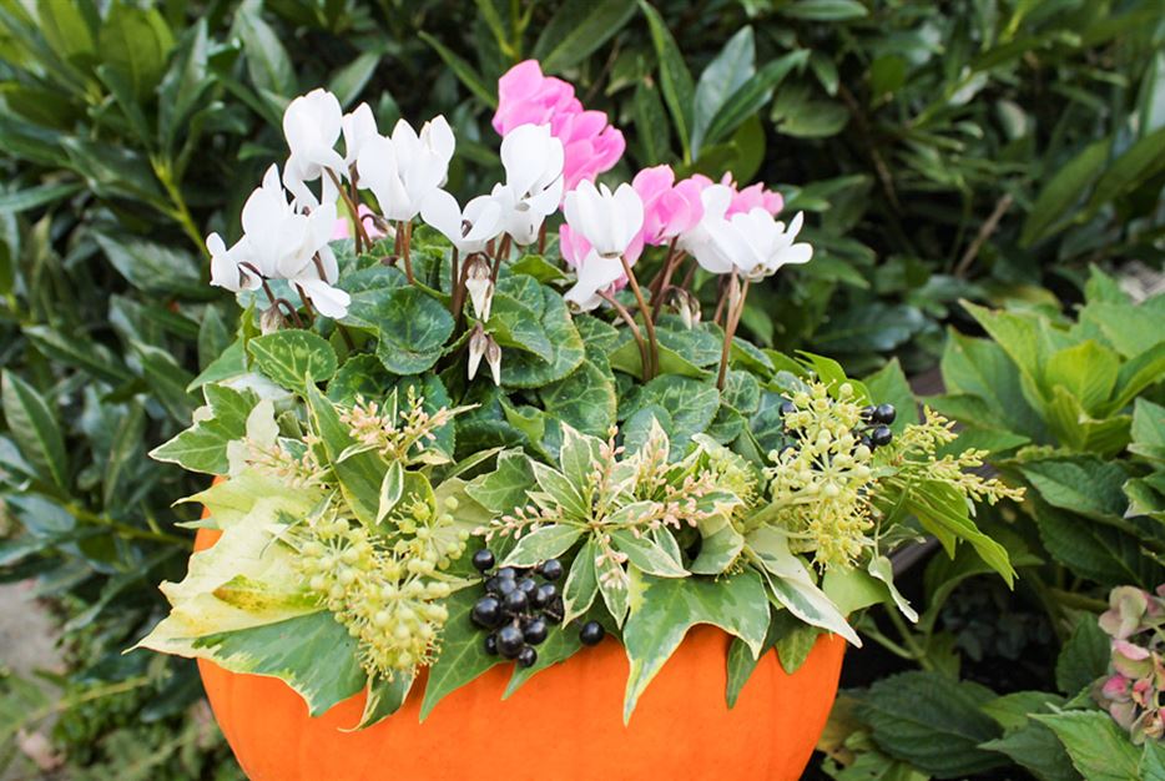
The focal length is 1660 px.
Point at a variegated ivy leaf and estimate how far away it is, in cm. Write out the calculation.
Pixel: (257, 600)
Edge pixels: (205, 493), (314, 713)
Apparent span = sqrt((314 - 205)^2 + (713 - 493)^2) = 246 px
Actual span: about 9.4 cm
Distance from the camera = focal length * actual span / apparent span = 1660 * 9.4 / 246 = 63.4 cm
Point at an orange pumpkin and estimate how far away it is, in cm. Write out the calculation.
Pixel: (545, 724)
Edge pixels: (226, 734), (830, 704)
Apparent span = sqrt((830 - 226)^2 + (734 - 704)^2) = 605 px
Actual span: about 24.5 cm
Distance from the camera = focal length * actual span / apparent span = 1660 * 24.5 / 605 = 67.2 cm
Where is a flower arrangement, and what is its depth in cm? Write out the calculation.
Pixel: (540, 436)
Edge pixels: (197, 386), (1014, 492)
Apparent span = sqrt((1014 - 197)^2 + (492 - 386)^2) = 824 px
Actual span: about 33.4 cm
Distance from the camera = focal length * actual span / apparent span = 1660 * 33.4 / 824 = 67.3 cm
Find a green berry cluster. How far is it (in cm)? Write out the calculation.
Pixel: (377, 593)
Edge pixels: (312, 524), (433, 654)
Apparent span = sqrt((433 - 312)^2 + (654 - 524)^2) = 178 px
Actual span: about 6.4 cm
Distance from the camera = focal length * actual span / apparent span = 1660 * 6.4 / 178 = 59.7 cm
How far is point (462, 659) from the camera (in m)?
0.64
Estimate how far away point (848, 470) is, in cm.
66.0
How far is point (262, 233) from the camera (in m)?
0.64
